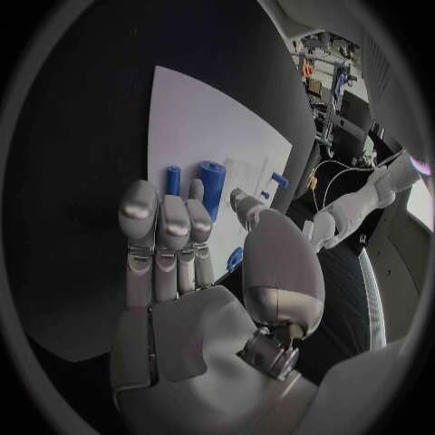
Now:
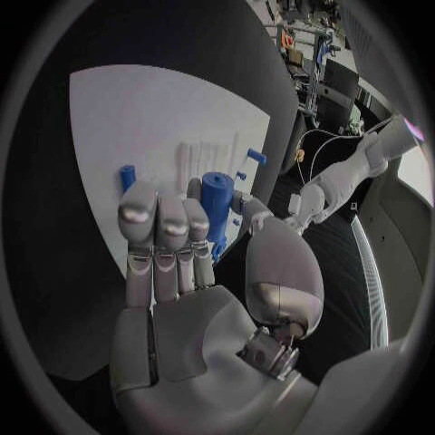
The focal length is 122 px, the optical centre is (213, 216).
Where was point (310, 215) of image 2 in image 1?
[321, 240]
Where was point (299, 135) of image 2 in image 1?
[314, 163]
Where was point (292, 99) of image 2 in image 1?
[309, 127]
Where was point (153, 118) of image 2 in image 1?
[203, 130]
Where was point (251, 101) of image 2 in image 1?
[277, 128]
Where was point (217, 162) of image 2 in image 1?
[245, 180]
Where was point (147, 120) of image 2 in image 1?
[198, 130]
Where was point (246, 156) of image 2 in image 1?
[271, 178]
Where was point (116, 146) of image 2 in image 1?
[169, 145]
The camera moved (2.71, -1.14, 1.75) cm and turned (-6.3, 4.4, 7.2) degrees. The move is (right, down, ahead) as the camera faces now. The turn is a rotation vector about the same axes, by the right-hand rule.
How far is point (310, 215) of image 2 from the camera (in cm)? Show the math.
In image 1: (321, 240)
Lens distortion: too large to triangulate
Estimated depth ≈ 30.7 cm
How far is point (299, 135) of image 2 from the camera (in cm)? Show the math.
In image 1: (314, 163)
Lens distortion: too large to triangulate
Estimated depth ≈ 111.8 cm
